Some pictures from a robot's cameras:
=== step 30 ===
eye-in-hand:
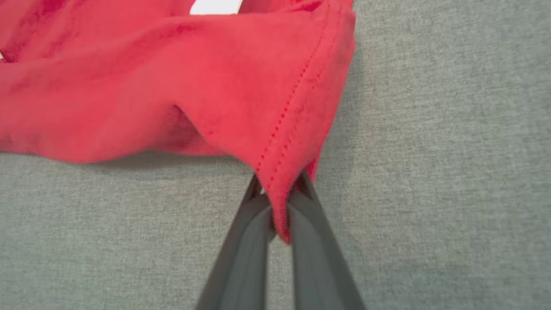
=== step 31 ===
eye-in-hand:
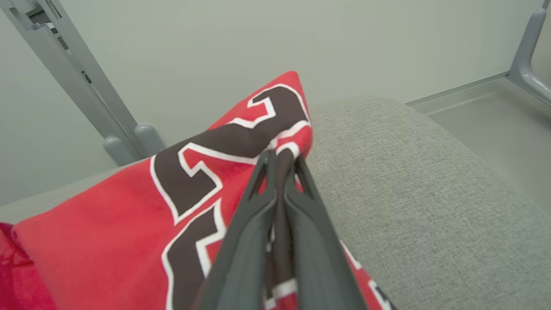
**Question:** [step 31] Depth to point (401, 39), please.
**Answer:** Roughly 0.615 metres.

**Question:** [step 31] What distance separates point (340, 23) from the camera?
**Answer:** Roughly 0.553 metres.

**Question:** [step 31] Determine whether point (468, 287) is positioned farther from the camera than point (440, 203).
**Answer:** No.

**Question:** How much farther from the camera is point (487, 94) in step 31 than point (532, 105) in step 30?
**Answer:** 0.665 metres.

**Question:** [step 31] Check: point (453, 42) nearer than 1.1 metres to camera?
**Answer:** Yes.

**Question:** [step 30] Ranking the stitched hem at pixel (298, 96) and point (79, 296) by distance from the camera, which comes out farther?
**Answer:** Point (79, 296).

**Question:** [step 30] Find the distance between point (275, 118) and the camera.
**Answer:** Roughly 0.096 metres.

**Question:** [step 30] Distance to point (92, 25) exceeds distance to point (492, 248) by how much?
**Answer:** Roughly 0.090 metres.

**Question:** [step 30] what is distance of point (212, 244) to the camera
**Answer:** Roughly 0.137 metres.

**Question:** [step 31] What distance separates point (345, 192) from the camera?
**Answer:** Roughly 0.236 metres.

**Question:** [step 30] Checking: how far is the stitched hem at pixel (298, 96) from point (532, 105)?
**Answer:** Roughly 0.098 metres.

